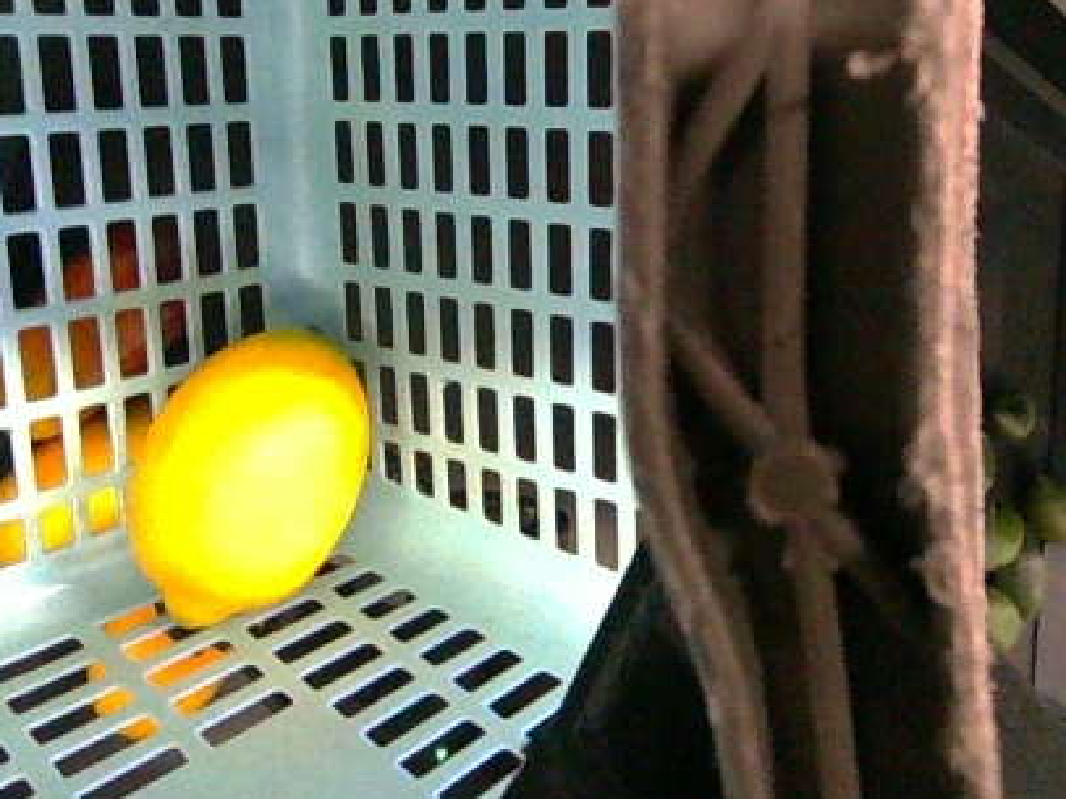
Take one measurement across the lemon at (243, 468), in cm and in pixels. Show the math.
Actual size ≈ 6.7 cm
Edges: (170, 395), (329, 554)
Size in the image = √((329 - 170)² + (554 - 395)²) = 225 px
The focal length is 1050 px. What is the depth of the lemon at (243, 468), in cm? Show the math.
Depth = focal length × actual size / size in the image = 1050 × 6.7 / 225 = 31.3 cm
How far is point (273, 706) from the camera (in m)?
0.273
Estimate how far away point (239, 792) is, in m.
0.245
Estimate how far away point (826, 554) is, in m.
0.055
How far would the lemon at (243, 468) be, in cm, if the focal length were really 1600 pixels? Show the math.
Depth = focal length × actual size / size in the image = 1600 × 6.7 / 225 = 47.6 cm
